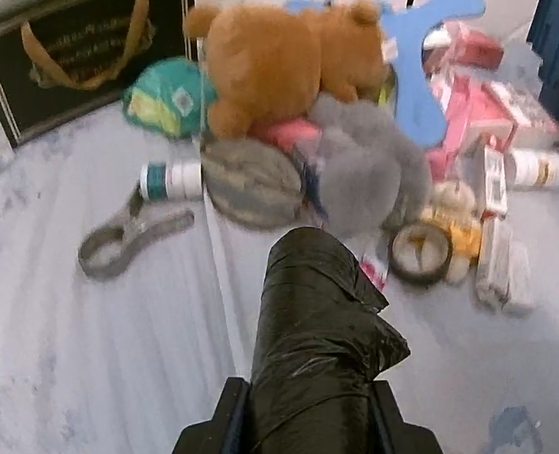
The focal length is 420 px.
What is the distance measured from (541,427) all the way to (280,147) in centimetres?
34.5

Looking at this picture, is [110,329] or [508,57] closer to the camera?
[110,329]

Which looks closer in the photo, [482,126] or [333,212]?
[333,212]

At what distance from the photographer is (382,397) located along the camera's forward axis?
100mm

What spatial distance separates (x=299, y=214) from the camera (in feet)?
1.295

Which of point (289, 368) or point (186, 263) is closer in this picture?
point (289, 368)

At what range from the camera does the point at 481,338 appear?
0.317 m

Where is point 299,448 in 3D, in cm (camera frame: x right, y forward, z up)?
(0.4, 8.3, -4.9)

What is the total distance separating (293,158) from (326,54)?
0.353 feet

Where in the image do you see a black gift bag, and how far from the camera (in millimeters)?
(80, 43), 437 millimeters

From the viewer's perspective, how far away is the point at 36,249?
367mm

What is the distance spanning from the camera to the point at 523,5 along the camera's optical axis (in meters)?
0.693

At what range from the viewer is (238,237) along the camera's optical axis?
0.381 m

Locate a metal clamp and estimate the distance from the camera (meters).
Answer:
[126, 239], 0.354 meters

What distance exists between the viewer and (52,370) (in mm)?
288

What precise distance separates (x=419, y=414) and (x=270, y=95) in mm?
296

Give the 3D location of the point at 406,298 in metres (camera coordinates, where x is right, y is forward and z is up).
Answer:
(0.108, 0.342, -0.060)

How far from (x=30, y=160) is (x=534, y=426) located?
60.8 cm

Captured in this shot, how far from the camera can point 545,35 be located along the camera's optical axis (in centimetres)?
47.2

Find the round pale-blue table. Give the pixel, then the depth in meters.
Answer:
[33,369], 0.288 meters
